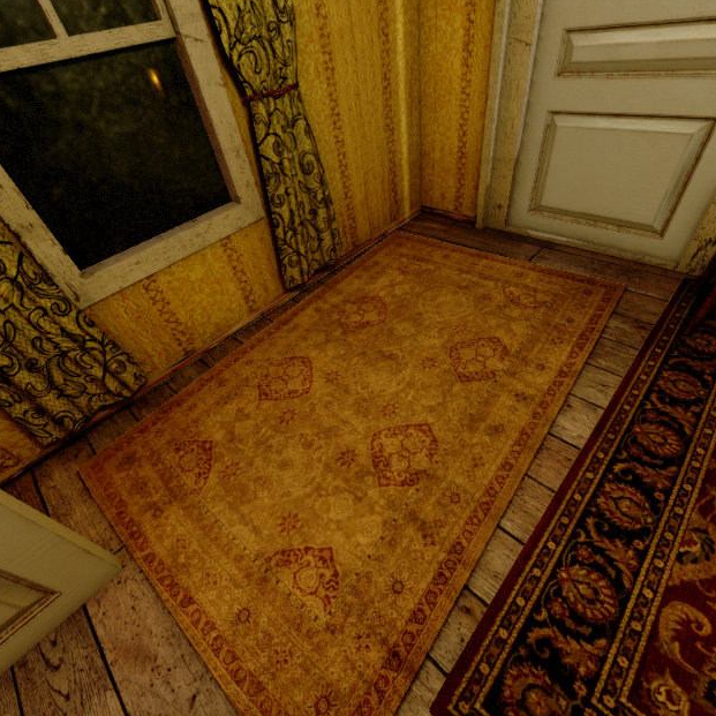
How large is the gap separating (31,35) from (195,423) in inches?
63.6

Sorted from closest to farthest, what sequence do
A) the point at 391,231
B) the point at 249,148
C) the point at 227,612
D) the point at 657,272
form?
the point at 227,612, the point at 249,148, the point at 657,272, the point at 391,231

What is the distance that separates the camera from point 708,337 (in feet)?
6.00

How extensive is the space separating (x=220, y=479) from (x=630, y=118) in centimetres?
281

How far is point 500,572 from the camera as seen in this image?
48.9 inches

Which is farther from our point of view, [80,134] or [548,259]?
[548,259]

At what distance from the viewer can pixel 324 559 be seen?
1326 millimetres

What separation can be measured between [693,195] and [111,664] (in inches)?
131

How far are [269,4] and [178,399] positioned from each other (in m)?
1.91

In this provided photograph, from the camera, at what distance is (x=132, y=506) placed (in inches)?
61.9

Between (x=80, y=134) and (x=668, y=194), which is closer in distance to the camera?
(x=80, y=134)

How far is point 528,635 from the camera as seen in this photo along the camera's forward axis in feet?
3.64

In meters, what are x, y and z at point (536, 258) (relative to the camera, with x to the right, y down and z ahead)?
(1.21, -0.67, 2.52)

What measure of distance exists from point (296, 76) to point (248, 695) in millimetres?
2572

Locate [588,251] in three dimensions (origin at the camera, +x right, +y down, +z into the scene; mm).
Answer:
(1551, -715, 2496)

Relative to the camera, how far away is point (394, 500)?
4.74 ft

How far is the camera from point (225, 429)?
1.80m

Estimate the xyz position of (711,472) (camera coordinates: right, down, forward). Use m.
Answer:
(1.31, 0.42, 1.38)

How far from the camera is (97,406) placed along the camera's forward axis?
72.1 inches

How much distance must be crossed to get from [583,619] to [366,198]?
2.59 meters

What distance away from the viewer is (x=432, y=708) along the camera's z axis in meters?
1.02

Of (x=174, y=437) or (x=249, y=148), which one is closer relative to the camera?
(x=174, y=437)

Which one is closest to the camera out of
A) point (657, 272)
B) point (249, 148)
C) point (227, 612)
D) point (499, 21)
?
point (227, 612)
